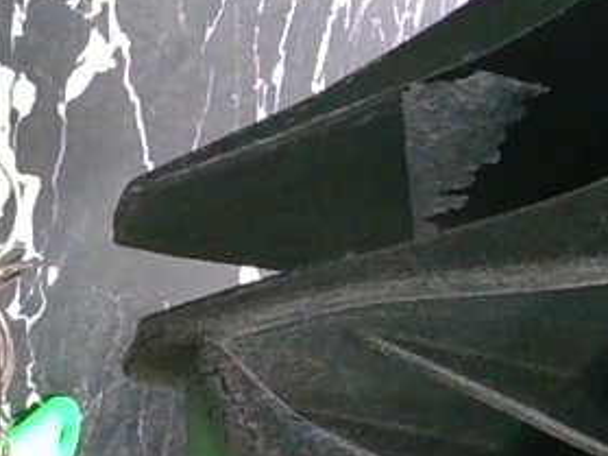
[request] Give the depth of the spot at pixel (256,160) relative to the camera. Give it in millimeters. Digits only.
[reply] 172
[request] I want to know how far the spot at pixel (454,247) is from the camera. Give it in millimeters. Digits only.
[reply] 141
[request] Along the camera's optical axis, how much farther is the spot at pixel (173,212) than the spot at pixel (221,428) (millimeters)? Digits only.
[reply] 73
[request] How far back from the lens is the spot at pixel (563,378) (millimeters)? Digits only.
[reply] 161
